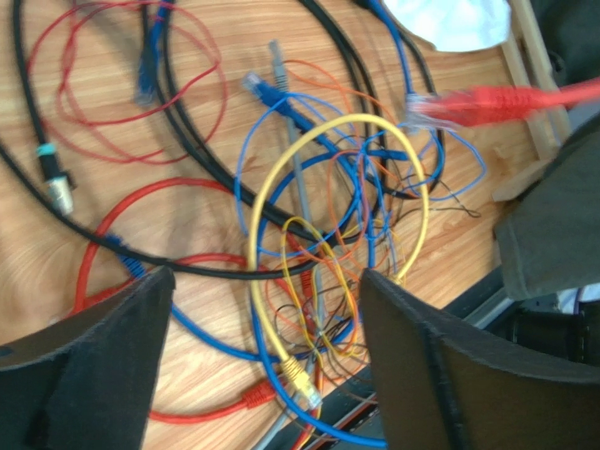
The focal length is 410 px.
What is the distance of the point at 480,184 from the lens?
1.653 ft

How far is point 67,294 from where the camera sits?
24.1cm

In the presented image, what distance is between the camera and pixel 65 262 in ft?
0.795

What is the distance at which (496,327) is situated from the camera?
1.566ft

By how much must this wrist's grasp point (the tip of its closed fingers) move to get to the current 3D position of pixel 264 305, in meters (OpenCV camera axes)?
(-0.015, 0.043, 0.169)

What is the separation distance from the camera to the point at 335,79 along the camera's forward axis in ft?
1.280

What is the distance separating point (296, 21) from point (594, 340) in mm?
408

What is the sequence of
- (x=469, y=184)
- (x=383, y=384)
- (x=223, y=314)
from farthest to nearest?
1. (x=469, y=184)
2. (x=223, y=314)
3. (x=383, y=384)

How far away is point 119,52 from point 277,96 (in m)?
0.117

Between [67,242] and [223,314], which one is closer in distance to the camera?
[67,242]

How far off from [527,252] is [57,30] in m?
0.493

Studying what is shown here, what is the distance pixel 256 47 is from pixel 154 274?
0.272 metres

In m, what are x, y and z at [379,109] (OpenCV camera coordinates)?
(0.078, -0.115, 0.409)

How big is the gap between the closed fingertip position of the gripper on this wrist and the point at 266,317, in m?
0.157

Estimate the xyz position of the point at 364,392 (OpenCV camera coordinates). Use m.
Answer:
(0.057, 0.150, 0.367)

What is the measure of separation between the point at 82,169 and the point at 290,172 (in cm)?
15.9

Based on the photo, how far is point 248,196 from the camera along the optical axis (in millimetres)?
302

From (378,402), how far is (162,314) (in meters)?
0.074

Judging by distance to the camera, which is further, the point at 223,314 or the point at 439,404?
the point at 223,314

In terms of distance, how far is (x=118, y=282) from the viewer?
0.259 m

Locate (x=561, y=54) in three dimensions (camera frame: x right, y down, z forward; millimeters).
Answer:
(350, -229, 572)

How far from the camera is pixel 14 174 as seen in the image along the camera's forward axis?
0.232 metres

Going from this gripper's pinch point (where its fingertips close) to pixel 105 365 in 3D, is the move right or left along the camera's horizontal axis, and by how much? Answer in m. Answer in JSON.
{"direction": "left", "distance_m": 0.030}

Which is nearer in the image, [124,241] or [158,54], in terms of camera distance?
[124,241]

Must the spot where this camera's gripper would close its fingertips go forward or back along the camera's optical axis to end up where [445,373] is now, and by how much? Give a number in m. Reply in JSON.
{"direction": "back", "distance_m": 0.068}

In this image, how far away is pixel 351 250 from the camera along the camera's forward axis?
0.366 metres

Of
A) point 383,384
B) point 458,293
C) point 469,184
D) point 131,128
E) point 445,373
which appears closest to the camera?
point 445,373
